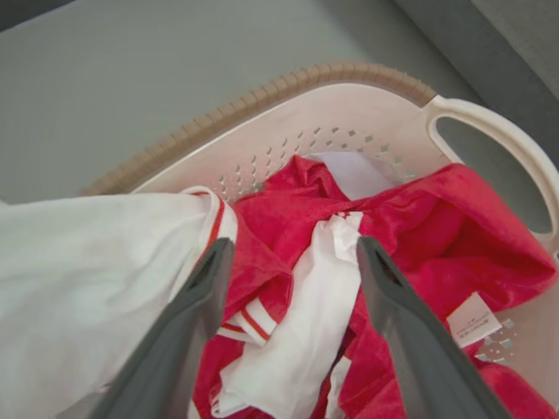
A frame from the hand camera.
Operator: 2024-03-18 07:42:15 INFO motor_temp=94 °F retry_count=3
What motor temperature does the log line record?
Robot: 94 °F
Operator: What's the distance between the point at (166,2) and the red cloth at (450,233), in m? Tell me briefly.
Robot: 0.390 metres
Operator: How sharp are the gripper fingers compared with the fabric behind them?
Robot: The gripper fingers are blurry, while the fabric behind them is in sharper focus.
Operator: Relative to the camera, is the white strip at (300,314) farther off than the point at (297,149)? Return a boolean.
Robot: False
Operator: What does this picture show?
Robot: Two dark gripper fingers reach over a pale perforated basket holding red and white fabric, with a plain grey surface around it.
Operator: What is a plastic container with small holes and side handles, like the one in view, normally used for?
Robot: holding or carrying laundry
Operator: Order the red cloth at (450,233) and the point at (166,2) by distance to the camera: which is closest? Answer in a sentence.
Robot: The red cloth at (450,233) is in front.
